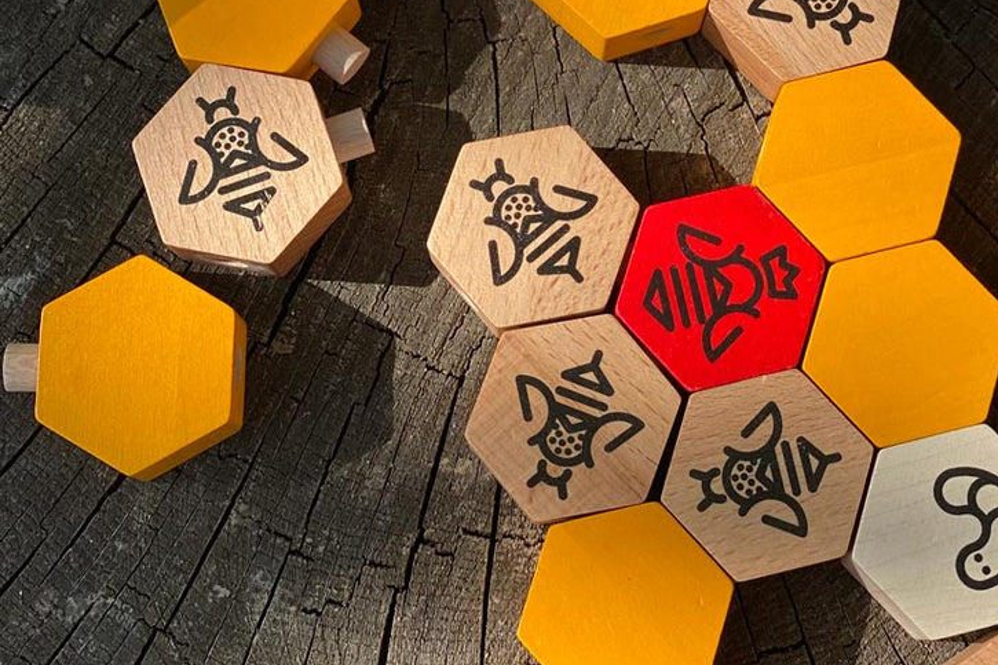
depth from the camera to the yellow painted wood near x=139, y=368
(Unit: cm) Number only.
43.8
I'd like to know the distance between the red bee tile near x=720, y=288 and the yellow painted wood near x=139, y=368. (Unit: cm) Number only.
13.9
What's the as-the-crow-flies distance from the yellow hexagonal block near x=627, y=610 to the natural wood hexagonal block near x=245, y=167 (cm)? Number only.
13.8
